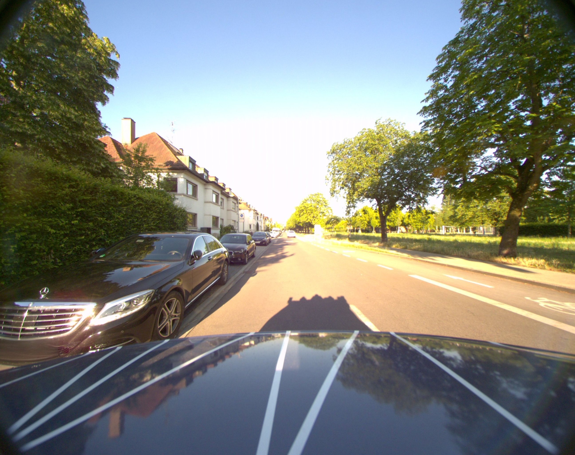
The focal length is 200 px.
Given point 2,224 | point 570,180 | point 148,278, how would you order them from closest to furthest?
point 148,278
point 2,224
point 570,180

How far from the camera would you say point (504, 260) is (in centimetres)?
799

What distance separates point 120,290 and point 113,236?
19.3 ft

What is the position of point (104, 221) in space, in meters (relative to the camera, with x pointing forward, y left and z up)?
(6.54, 5.98, 0.26)

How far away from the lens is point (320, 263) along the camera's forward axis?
1007 centimetres

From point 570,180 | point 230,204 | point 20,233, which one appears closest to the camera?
point 20,233

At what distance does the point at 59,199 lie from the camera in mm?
4997

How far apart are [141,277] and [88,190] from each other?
501cm

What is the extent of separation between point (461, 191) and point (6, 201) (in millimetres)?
14557

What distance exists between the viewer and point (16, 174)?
4.12 metres

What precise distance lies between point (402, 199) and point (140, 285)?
17.0 meters

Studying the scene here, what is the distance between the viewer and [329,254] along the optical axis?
13049 mm

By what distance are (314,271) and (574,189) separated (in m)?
11.2

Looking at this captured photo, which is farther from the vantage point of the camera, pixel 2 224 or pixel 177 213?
pixel 177 213

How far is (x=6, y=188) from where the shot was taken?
4116mm

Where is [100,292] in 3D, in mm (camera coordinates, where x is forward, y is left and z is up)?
(2541, 2368, -790)

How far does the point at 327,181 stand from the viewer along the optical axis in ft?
64.8

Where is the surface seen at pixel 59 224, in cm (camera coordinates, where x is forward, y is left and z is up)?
(520, 591, 14)

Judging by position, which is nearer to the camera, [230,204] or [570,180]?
[570,180]

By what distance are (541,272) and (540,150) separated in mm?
4276

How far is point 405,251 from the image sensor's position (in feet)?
43.1

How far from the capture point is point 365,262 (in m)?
9.94

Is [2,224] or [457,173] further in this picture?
[457,173]
